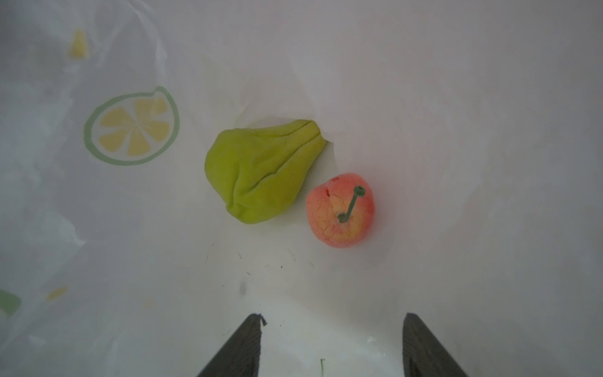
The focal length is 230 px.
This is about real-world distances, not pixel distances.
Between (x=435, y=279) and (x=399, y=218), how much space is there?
3.4cm

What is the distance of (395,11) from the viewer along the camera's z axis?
15.3 cm

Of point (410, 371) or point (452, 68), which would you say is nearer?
point (410, 371)

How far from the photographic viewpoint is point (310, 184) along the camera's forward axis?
0.17 metres

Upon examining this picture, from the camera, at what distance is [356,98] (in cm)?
15.8

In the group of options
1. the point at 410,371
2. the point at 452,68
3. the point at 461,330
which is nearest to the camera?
the point at 410,371

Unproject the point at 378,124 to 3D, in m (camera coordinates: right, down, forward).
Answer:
(0.051, -0.039, 0.145)

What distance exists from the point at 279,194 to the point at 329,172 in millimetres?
39

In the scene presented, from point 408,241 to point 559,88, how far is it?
0.10 m

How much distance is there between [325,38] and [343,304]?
0.616 ft

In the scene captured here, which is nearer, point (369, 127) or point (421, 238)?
point (421, 238)

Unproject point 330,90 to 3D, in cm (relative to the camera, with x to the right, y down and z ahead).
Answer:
(2.3, -7.0, 17.1)

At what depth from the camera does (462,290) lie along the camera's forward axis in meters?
0.11

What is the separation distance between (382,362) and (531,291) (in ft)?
0.26

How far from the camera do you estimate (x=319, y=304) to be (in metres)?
0.15

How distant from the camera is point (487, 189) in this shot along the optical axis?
4.22 inches

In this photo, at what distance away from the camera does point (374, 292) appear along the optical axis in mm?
130

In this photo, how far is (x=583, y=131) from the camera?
3.55 inches

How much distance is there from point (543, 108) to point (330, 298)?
146 millimetres

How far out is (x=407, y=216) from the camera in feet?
0.41

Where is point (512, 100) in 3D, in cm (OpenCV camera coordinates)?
(10.6, -4.2, 10.7)

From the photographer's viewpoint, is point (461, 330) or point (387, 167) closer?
point (461, 330)

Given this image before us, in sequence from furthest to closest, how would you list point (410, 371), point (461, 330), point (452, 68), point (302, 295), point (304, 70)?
point (304, 70), point (302, 295), point (452, 68), point (461, 330), point (410, 371)
